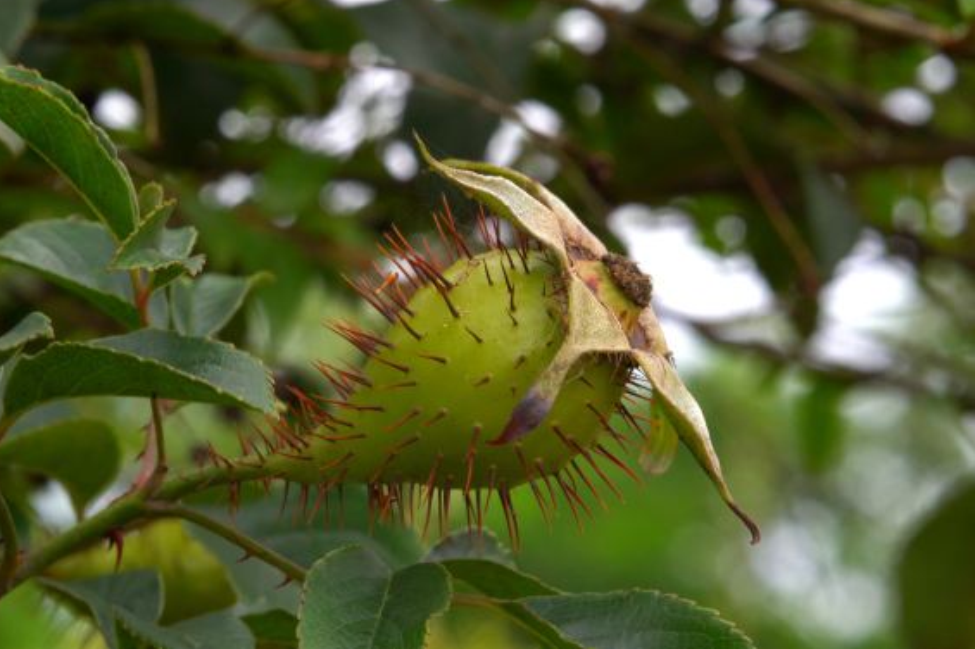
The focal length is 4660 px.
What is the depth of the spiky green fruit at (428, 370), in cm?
38.8
